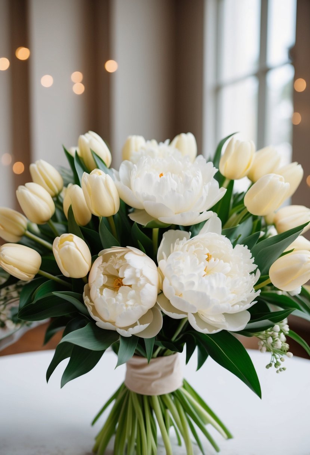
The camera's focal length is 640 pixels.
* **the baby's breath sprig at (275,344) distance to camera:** 30.0 inches
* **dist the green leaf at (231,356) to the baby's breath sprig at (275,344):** 2.3 inches
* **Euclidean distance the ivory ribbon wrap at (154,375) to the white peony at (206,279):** 9.2 inches
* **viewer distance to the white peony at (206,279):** 27.8 inches
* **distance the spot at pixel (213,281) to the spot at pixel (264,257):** 4.2 inches
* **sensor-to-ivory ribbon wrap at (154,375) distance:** 34.6 inches
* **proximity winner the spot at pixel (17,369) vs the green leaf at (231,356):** The green leaf at (231,356)
